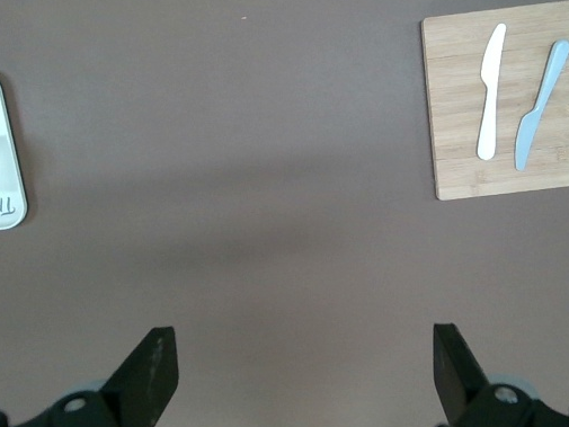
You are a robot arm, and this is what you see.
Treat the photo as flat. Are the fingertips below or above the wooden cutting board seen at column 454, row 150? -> below
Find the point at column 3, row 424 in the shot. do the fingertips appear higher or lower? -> higher
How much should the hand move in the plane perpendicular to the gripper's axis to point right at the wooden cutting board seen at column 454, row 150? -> 173 mm to the right, then 43 mm up
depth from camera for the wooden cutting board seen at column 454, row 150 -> 571 mm
